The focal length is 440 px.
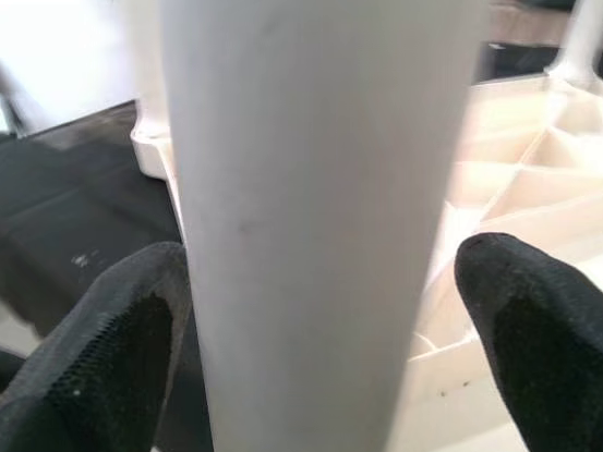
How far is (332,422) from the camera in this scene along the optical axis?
0.076m

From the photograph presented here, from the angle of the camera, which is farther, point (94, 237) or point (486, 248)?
point (94, 237)

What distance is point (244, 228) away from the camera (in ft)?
0.204

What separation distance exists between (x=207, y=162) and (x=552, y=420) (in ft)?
0.214

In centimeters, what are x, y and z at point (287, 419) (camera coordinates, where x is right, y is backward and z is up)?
(-0.2, -7.8, -3.4)

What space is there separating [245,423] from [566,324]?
0.057 meters

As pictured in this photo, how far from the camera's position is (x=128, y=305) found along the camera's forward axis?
6.9cm

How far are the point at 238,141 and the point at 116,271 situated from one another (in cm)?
3.9

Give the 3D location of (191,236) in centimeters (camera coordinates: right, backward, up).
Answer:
(-1.8, -7.1, -0.2)

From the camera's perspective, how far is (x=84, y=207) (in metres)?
0.364

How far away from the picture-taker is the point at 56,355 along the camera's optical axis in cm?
5.9

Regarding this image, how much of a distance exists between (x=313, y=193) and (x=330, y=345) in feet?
0.086

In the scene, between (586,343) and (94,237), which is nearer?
(586,343)

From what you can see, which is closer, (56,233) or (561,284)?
(561,284)

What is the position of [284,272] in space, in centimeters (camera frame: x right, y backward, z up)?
(-0.2, -6.4, -0.7)

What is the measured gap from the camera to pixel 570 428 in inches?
2.62

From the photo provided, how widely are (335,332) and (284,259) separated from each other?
1.5 centimetres

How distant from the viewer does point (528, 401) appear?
0.076 m

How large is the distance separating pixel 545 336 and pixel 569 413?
1.1 centimetres

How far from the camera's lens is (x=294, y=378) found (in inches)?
2.93

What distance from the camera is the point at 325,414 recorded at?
7.6 centimetres

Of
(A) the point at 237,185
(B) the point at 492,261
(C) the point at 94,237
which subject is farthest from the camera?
(C) the point at 94,237

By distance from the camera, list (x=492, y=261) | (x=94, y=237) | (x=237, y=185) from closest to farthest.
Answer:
(x=237, y=185), (x=492, y=261), (x=94, y=237)
